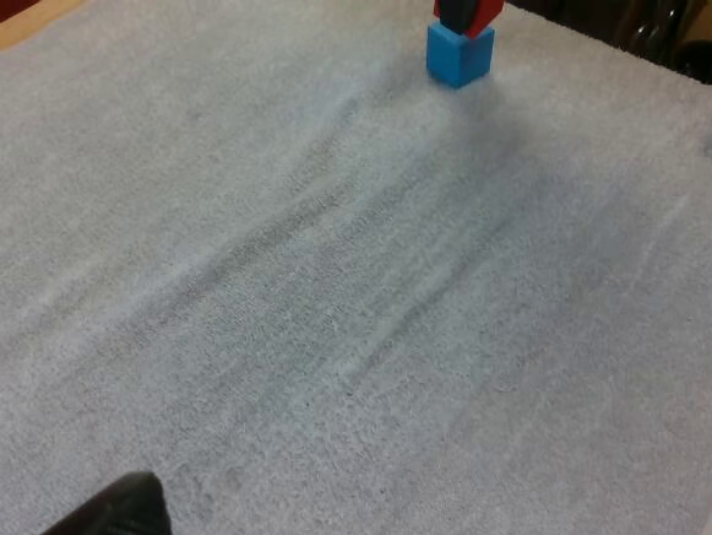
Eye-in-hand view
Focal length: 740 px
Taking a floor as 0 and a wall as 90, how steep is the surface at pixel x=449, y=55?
~90°
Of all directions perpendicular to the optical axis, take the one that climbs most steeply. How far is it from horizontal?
~40°
